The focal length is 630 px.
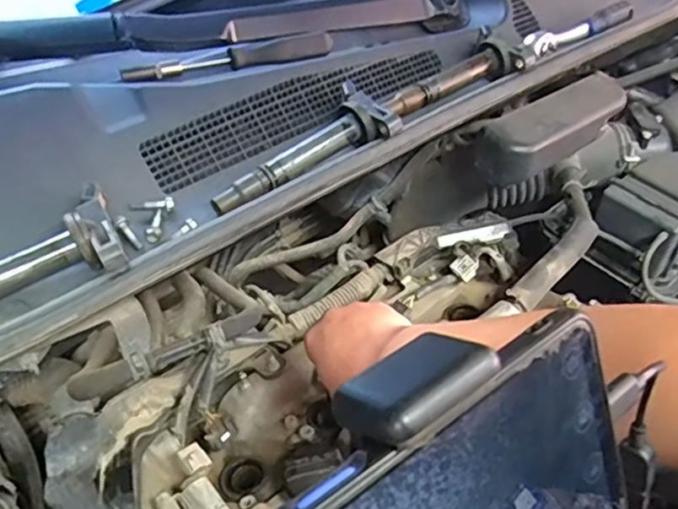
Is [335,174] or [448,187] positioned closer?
[335,174]

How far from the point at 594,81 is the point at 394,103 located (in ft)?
1.08

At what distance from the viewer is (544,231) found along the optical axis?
86.9cm

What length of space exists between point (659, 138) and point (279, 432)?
628mm

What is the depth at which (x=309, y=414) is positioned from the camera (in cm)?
63.4

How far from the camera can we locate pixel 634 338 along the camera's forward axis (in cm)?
32.5

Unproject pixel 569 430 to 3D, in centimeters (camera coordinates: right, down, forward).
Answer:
(6.2, 4.7, 16.6)

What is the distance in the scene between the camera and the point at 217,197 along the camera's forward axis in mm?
484

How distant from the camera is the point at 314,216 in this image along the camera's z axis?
1.04m

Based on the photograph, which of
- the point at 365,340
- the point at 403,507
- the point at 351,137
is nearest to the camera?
the point at 403,507

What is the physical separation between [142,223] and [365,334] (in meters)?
0.19

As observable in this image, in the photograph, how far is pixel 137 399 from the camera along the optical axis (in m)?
0.59

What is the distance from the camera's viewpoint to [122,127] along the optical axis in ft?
1.63

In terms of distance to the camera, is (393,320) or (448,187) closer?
(393,320)

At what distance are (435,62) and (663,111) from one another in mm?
424

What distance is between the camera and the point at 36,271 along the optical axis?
0.43 metres

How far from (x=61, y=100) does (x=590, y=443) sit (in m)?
0.46

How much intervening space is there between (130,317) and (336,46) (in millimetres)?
342

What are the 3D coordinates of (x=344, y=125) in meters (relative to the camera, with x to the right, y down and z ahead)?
(0.005, -0.109, 0.528)

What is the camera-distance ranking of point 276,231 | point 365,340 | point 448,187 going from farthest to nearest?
point 276,231, point 448,187, point 365,340

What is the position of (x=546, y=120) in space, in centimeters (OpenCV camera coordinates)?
(23.8, -15.4, 70.5)

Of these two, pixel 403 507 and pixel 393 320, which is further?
pixel 393 320

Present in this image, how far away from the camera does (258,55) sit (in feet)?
1.89
